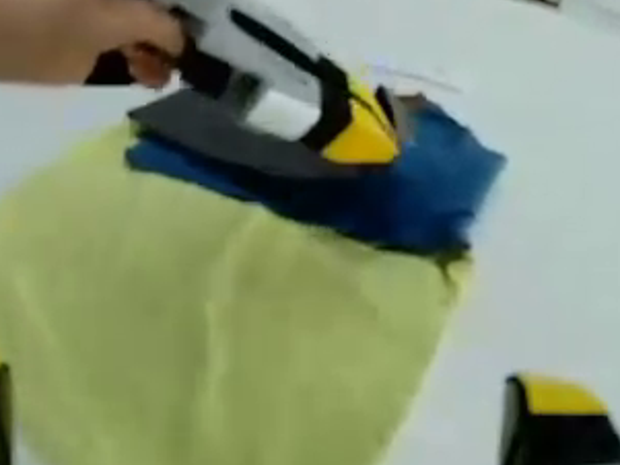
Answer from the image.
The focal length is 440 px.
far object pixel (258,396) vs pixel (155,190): pixel (155,190)
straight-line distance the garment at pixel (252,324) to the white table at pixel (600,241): 28.0 cm
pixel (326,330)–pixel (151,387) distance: 10.4 cm
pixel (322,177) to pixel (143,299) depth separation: 8.5 cm
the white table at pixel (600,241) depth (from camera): 29.9 cm
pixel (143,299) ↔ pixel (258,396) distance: 9.9 cm
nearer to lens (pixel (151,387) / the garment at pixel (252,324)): pixel (151,387)
